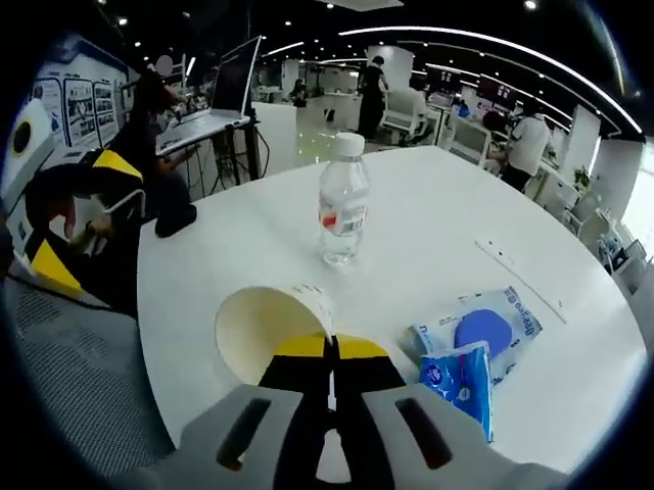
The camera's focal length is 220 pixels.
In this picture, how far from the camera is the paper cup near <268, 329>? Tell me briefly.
That's 116 millimeters.
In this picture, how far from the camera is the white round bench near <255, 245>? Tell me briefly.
That's 331 millimeters.
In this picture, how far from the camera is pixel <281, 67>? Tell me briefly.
That's 4314 millimeters.
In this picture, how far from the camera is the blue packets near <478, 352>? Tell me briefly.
That's 143 millimeters.
